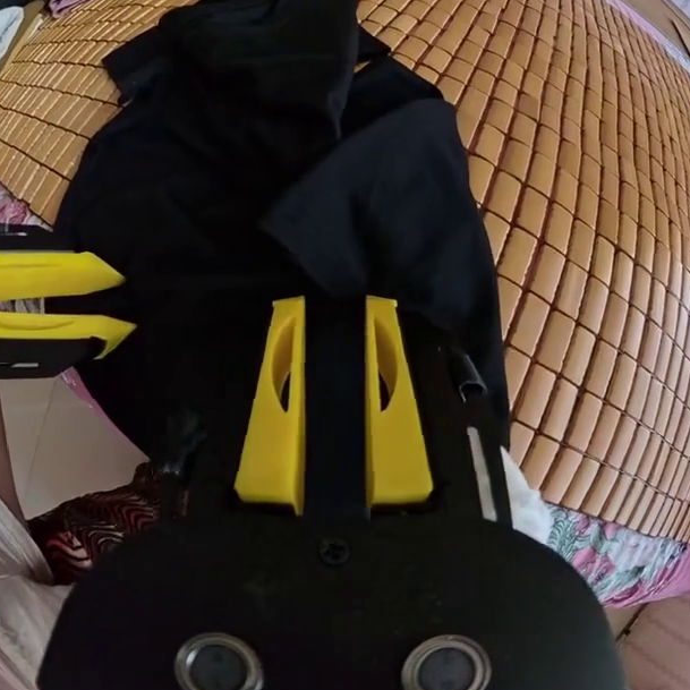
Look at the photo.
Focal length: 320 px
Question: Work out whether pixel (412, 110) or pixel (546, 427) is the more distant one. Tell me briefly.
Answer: I'd go with pixel (546, 427).

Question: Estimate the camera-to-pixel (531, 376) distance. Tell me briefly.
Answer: 0.200 metres, roughly.

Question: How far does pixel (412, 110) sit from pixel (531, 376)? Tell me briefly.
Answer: About 0.190 metres.

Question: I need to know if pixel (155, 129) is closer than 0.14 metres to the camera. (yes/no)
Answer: no

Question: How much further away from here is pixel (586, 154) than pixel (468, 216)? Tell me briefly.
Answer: My estimate is 0.043 metres.

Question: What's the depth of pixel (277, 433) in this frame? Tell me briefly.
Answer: About 0.072 metres from the camera.

